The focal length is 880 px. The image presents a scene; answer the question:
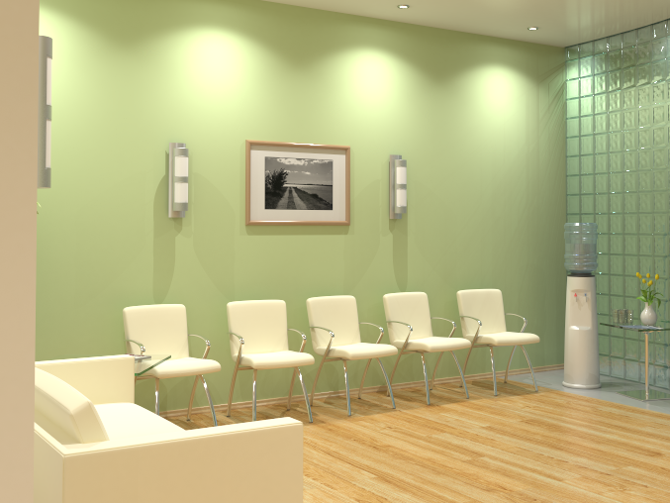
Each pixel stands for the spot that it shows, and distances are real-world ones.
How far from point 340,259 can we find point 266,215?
817mm

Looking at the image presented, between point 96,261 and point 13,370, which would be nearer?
point 13,370

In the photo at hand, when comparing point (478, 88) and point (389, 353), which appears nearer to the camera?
point (389, 353)

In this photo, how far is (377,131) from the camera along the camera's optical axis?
7842mm

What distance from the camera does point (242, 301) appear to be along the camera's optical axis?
7030mm

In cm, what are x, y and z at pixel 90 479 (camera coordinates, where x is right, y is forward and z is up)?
(-79, 292, -73)

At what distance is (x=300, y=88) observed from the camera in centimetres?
743

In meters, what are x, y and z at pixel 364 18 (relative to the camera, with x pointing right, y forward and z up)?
(0.27, 7.74, 2.08)

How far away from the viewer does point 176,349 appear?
6697 mm

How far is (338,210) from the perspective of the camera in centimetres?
765

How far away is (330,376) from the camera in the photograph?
765 centimetres

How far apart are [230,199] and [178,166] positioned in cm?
56

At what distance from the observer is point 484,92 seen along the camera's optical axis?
847 centimetres

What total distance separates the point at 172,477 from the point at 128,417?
1.48m

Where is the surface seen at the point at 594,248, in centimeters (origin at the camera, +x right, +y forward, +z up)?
(238, 796, 3)

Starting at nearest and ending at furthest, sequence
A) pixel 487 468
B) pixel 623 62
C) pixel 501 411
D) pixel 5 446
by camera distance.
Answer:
pixel 5 446
pixel 487 468
pixel 501 411
pixel 623 62

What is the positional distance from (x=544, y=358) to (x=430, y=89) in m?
3.01

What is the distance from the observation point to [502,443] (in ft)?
19.7

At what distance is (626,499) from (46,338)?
160 inches

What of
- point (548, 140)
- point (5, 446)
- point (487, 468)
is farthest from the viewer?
point (548, 140)

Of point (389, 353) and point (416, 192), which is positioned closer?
point (389, 353)

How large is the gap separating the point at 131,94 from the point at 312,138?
1.59 meters

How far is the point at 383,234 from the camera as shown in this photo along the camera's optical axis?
7.90 metres
